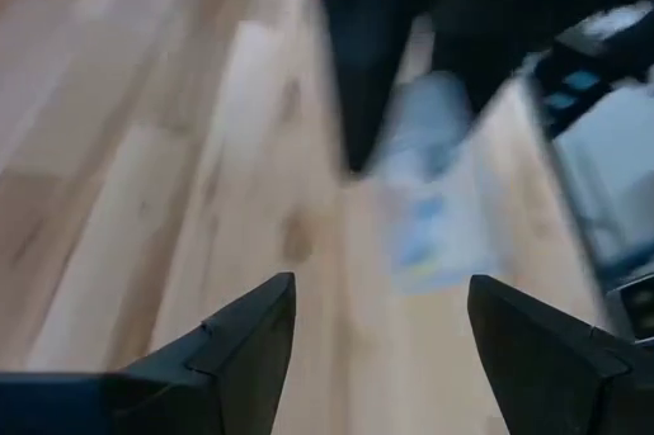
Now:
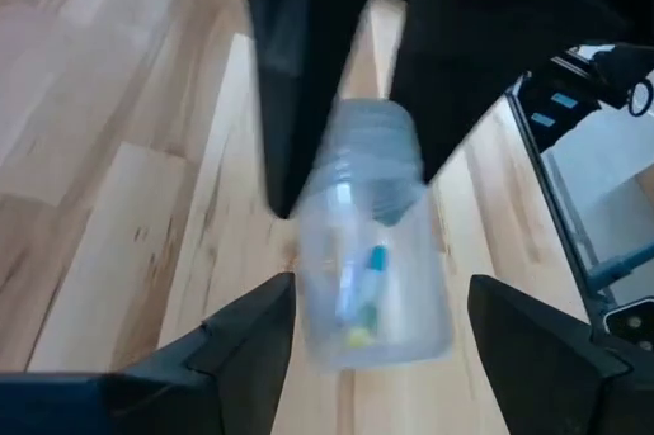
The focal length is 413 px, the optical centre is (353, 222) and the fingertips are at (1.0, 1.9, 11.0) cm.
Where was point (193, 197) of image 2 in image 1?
[197, 173]
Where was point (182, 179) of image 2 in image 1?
[186, 156]
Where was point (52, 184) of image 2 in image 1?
[66, 160]
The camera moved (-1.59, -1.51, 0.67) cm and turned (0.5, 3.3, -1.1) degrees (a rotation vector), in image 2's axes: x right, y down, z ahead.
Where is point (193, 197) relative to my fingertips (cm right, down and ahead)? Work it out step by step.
Match in image 1: (197, 173)
Lens distortion: small
Without the rotation = (197, 173) rotated by (-0.5, -3.3, 1.1) degrees = (170, 172)
Disparity in y = 172 - 197 = -25 px
Pixels from centre = 172 - 222 = -50 px
Depth = (focal length * move down - pixels from centre * move ahead) / disparity = (413 * (-1.51) - (-50) * 0.67) / (-25) = (-623.63 - (-33.5)) / (-25) = -590.13 / (-25) = 23.6 cm
Right of the camera = (x - centre x) * depth / focal length = (193 - 353) * 23.6 / 413 = -9.1 cm
Down from the camera = (y - centre y) * depth / focal length = (197 - 222) * 23.6 / 413 = -1.4 cm
Offset = (right, down, depth) - fingertips = (-9.1, -1.4, 23.6) - (1.0, 1.9, 11.0) = (-10.1, -3.3, 12.6) cm
Between the fingers? no
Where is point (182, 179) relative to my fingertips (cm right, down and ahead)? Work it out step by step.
Match in image 1: (186, 156)
Lens distortion: small
Without the rotation = (186, 156) rotated by (-0.5, -3.3, 1.1) degrees = (159, 155)
Disparity in y = 155 - 179 = -24 px
Pixels from centre = 155 - 222 = -67 px
Depth = (focal length * move down - pixels from centre * move ahead) / disparity = (413 * (-1.51) - (-67) * 0.67) / (-24) = (-623.63 - (-44.89)) / (-24) = -578.74 / (-24) = 24.1 cm
Right of the camera = (x - centre x) * depth / focal length = (182 - 353) * 24.1 / 413 = -10.0 cm
Down from the camera = (y - centre y) * depth / focal length = (179 - 222) * 24.1 / 413 = -2.5 cm
Offset = (right, down, depth) - fingertips = (-10.0, -2.5, 24.1) - (1.0, 1.9, 11.0) = (-11.0, -4.4, 13.1) cm
Between the fingers? no
